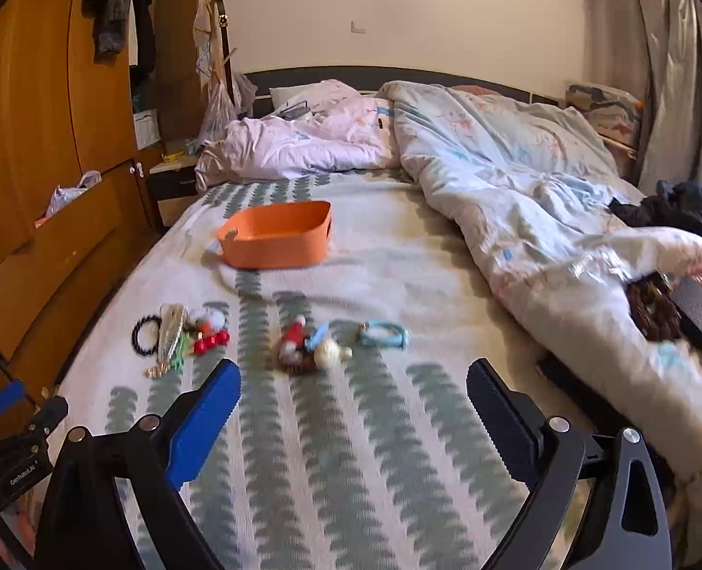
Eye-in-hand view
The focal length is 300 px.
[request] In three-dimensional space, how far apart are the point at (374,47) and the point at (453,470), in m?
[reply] Approximately 1.835 metres
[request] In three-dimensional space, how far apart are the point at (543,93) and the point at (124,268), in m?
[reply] Approximately 2.643 metres
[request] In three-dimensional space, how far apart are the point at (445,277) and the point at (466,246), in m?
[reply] Approximately 0.116 metres
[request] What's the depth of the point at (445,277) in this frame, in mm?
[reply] Approximately 455 millimetres
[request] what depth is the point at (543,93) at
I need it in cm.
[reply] Approximately 135.9 centimetres
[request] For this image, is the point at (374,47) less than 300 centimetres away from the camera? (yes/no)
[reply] Yes
